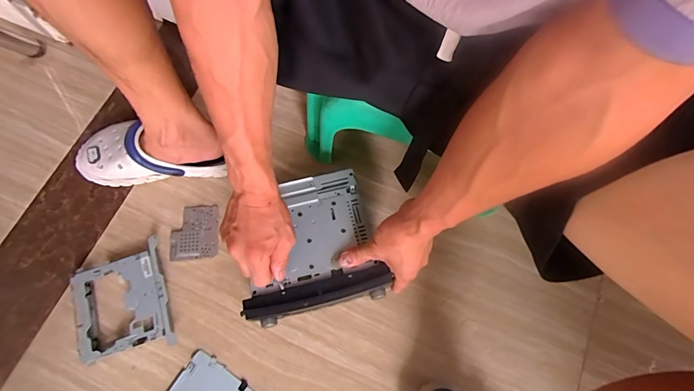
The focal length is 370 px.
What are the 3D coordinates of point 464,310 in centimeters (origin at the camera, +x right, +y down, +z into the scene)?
(18.6, 18.2, 58.2)

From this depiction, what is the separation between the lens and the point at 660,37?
0.153 metres

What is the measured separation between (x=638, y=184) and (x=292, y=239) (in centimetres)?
34.2

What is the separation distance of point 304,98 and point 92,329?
1.668ft

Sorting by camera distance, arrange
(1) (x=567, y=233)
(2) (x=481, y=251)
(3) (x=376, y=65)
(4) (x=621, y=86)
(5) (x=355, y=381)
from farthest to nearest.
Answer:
1. (2) (x=481, y=251)
2. (5) (x=355, y=381)
3. (3) (x=376, y=65)
4. (1) (x=567, y=233)
5. (4) (x=621, y=86)

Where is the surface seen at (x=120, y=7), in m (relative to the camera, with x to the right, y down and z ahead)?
(-0.241, -0.200, 0.390)

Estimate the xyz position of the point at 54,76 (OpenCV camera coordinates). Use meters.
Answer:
(-0.564, -0.230, 0.708)

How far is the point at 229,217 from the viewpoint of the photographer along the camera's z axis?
1.475 feet

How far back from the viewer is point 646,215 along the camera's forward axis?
0.822ft

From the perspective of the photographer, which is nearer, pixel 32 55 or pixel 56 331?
pixel 56 331

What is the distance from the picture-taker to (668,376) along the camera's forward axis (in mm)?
278

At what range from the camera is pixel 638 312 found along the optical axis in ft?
1.894

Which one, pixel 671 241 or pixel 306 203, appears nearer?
pixel 671 241

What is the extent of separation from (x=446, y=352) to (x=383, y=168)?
12.25 inches

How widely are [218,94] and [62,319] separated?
1.538 ft

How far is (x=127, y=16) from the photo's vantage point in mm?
400

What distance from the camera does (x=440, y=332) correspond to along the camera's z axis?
57.1cm

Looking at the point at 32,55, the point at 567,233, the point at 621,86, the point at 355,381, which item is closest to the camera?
the point at 621,86

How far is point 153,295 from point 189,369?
123 mm

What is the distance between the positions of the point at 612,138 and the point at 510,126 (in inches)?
2.25

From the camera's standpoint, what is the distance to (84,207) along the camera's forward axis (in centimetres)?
61.2

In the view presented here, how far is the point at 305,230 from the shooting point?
51.3cm

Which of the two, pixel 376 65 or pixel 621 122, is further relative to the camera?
pixel 376 65
